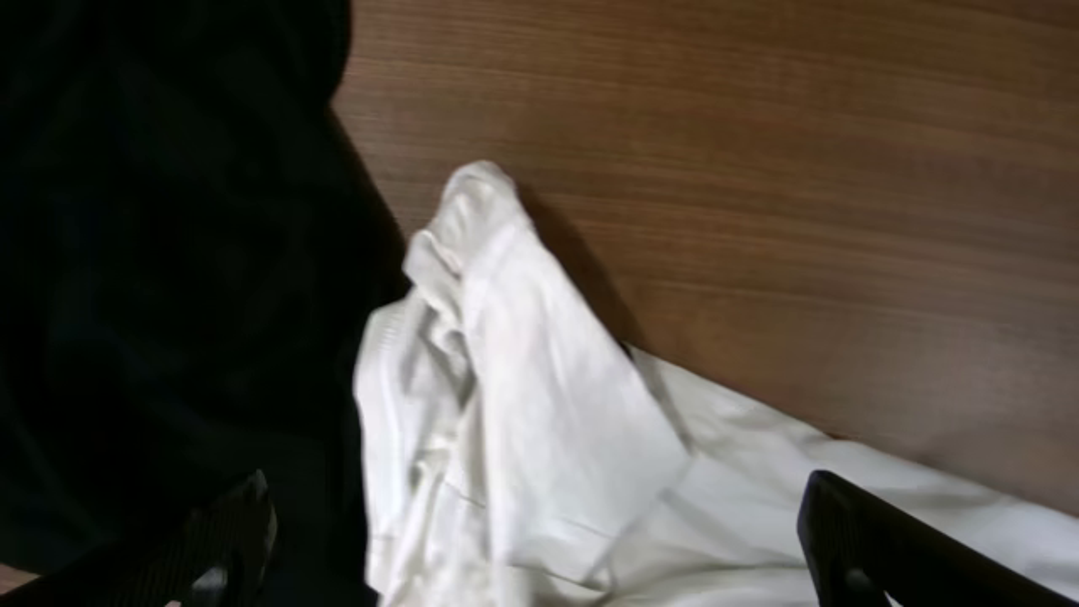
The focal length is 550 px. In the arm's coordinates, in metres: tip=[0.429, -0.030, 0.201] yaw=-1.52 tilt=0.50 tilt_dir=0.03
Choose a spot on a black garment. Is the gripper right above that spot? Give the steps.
Black garment: at (199, 245)
Going straight down, the gripper lands at: (534, 395)
Offset right in the image ≈ -0.163 m
Offset up in the image ≈ 0.067 m
Image right, in the arm's axes = (cos(yaw), sin(yaw)) = (cos(-1.52), sin(-1.52)) = (0.051, -0.999)
Image up, in the arm's axes = (-sin(yaw), cos(yaw)) = (0.999, 0.051)
Move = offset right × image right + offset up × image up = -0.163 × (0.051, -0.999) + 0.067 × (0.999, 0.051) = (0.059, 0.166) m
New position = tip + move = (0.429, -0.030) + (0.059, 0.166) = (0.488, 0.136) m
Distance to move = √(0.059² + 0.166²) = 0.176 m
Lined up (within 0.02 m)? 0.176 ≥ 0.02, so no
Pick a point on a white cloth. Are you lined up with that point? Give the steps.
White cloth: at (676, 466)
Going straight down, the gripper lands at: (534, 395)
Offset right in the image ≈ 0.072 m
Offset up in the image ≈ -0.041 m
Image right, in the arm's axes = (cos(yaw), sin(yaw)) = (cos(-1.52), sin(-1.52)) = (0.051, -0.999)
Image up, in the arm's axes = (-sin(yaw), cos(yaw)) = (0.999, 0.051)
Move = offset right × image right + offset up × image up = 0.072 × (0.051, -0.999) + (-0.041) × (0.999, 0.051) = (-0.037, -0.074) m
New position = tip + move = (0.429, -0.030) + (-0.037, -0.074) = (0.392, -0.104) m
Distance to move = √((-0.037)² + (-0.074)²) = 0.083 m
Lined up (within 0.02 m)? 0.083 ≥ 0.02, so no
